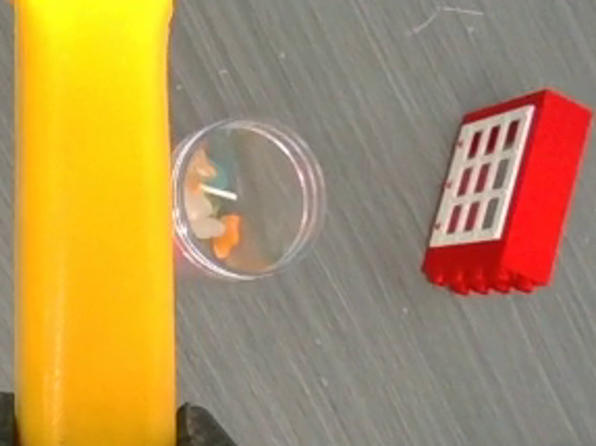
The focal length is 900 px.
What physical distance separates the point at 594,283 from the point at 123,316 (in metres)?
0.507

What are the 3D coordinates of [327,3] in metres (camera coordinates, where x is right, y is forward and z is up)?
(0.013, 0.513, 0.118)

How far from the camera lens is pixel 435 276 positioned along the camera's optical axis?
520 millimetres

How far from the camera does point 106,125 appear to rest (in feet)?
0.427

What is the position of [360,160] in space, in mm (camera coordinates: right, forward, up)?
(31, 514, 33)

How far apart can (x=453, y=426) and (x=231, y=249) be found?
23.5 centimetres

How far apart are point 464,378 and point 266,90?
0.652 feet

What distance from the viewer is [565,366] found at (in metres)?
0.571

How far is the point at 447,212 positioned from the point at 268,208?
18.6 cm

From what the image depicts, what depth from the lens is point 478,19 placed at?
562 millimetres

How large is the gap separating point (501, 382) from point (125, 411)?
45.6 centimetres

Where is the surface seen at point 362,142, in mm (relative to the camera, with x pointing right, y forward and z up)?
(32, 515, 43)

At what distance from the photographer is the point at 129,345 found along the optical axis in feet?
0.399

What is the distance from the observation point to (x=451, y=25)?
0.553 metres

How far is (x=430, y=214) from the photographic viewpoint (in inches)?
21.00

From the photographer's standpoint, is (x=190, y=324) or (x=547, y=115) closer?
(x=190, y=324)

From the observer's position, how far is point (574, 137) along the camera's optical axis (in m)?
0.501

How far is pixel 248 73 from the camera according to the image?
19.10 inches

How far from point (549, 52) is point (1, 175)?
34.1 centimetres
